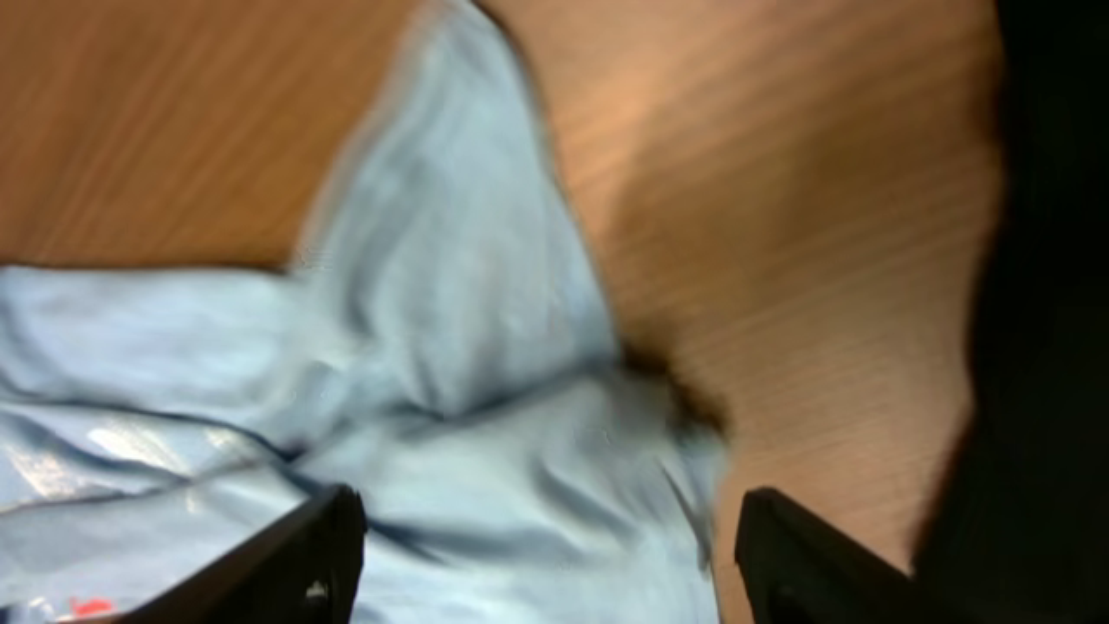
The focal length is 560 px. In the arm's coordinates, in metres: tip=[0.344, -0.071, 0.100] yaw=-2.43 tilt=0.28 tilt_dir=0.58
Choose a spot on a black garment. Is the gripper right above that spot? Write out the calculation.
Black garment: at (1011, 562)
Going straight down, the gripper lands at: (639, 296)
Gap right in the image ≈ 0.124 m
Gap up in the image ≈ -0.074 m
Image right, in the arm's axes = (cos(yaw), sin(yaw)) = (cos(-2.43), sin(-2.43)) = (-0.757, -0.653)
Image up, in the arm's axes = (-sin(yaw), cos(yaw)) = (0.653, -0.757)
Move = gap right × image right + gap up × image up = 0.124 × (-0.757, -0.653) + (-0.074) × (0.653, -0.757) = (-0.142, -0.025) m
Goal = tip + move = (0.344, -0.071) + (-0.142, -0.025) = (0.202, -0.096) m
Length of the move = √((-0.142)² + (-0.025)²) = 0.144 m
Lined up (within 0.02 m)? 0.144 ≥ 0.02, so no
